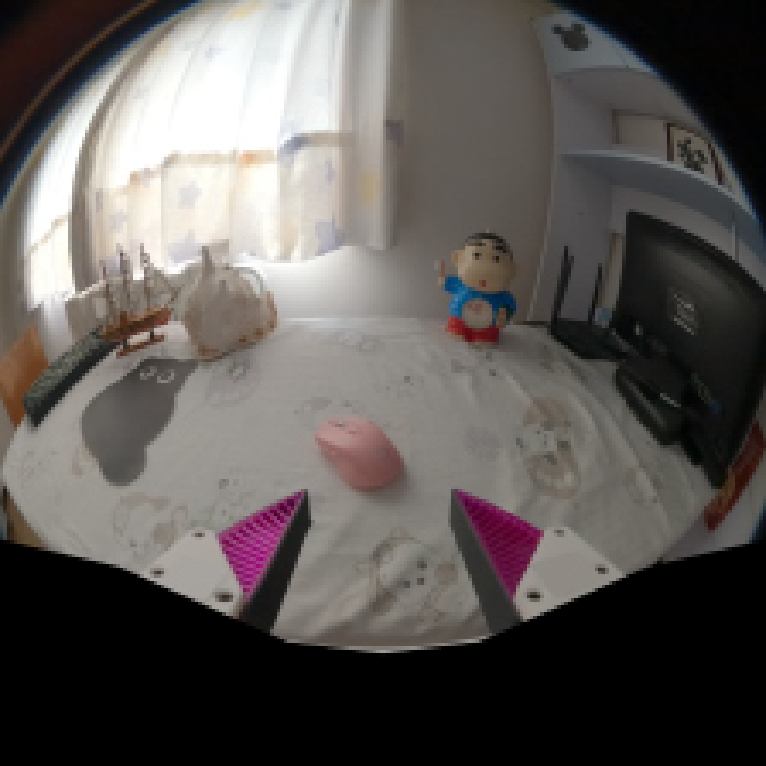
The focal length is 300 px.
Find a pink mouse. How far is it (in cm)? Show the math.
Position in the image: (364, 456)
Edge pixels: (338, 471), (377, 433)
Apparent size = √((377 - 338)² + (471 - 433)²) = 54 px
True size ≈ 5.7 cm
Distance = focal length × true size / apparent size = 300 × 5.7 / 54 = 31.7 cm
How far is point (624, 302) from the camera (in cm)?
52.3
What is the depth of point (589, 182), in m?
0.600
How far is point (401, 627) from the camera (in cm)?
17.3
